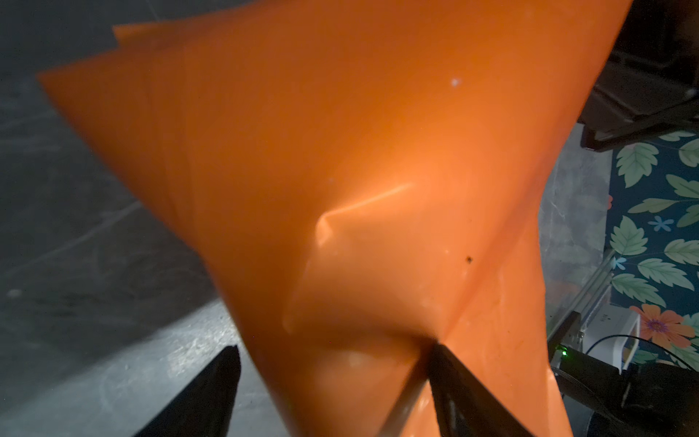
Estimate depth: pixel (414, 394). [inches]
3.4 inches
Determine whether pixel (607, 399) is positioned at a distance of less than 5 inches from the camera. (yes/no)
No
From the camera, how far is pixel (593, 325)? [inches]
18.2 inches
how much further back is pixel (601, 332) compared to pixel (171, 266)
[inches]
13.6 inches
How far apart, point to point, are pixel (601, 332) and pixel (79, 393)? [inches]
27.0 inches
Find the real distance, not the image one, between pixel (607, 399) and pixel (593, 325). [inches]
8.4 inches
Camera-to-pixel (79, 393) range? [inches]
3.5 inches
